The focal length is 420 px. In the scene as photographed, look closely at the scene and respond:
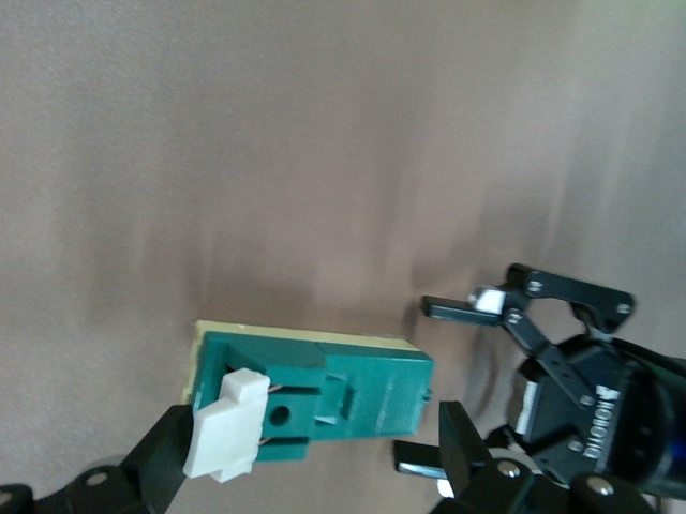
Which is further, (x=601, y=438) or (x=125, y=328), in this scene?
(x=601, y=438)

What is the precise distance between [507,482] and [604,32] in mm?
294

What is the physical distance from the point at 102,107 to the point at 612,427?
275 millimetres

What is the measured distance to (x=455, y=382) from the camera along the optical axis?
0.26 m

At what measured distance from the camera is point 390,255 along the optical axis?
0.735 feet

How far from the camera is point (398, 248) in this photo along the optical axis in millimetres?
225

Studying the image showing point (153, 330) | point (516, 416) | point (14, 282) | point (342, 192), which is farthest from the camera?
point (516, 416)

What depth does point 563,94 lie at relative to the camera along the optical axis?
0.26 meters

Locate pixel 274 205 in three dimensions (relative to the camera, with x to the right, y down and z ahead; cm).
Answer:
(-3.2, -2.5, 19.0)

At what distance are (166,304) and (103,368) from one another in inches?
1.40

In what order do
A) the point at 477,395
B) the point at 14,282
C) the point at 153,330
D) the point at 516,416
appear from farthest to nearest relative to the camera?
the point at 477,395, the point at 516,416, the point at 153,330, the point at 14,282

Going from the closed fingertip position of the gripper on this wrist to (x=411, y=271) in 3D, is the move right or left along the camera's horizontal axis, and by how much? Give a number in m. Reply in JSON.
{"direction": "right", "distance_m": 0.047}

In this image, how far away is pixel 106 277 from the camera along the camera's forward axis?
0.17 m

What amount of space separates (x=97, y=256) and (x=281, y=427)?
0.10 m

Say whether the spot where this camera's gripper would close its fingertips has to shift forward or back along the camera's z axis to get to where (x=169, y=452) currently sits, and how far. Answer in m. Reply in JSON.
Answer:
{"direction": "back", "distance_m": 0.037}

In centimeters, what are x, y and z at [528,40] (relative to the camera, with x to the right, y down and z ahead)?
(10.8, -12.9, 24.1)

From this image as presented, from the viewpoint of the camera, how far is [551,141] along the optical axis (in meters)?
0.26

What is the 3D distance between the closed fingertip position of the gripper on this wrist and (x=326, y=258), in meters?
0.07

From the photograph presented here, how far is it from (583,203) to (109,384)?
305 mm

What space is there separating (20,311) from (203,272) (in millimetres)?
67

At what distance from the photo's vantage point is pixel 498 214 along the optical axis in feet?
0.84

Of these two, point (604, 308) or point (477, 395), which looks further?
point (477, 395)

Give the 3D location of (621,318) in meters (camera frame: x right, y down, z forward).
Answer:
(0.143, 0.031, 0.214)

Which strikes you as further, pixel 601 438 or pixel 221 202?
pixel 601 438

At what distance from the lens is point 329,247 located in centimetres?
20.7

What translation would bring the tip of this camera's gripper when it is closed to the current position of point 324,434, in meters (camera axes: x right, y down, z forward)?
(0.002, 0.015, 0.012)

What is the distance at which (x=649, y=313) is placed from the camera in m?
0.35
